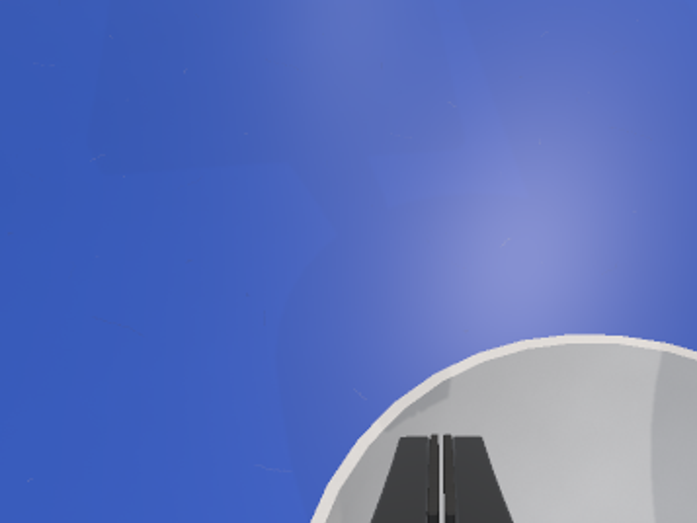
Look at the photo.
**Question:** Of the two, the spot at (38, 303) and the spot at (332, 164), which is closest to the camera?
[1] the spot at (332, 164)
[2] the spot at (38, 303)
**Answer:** 2

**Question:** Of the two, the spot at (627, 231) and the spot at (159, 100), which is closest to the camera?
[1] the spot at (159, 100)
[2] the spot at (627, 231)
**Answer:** 2

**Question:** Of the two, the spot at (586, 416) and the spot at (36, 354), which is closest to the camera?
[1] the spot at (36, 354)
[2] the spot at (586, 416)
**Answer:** 2

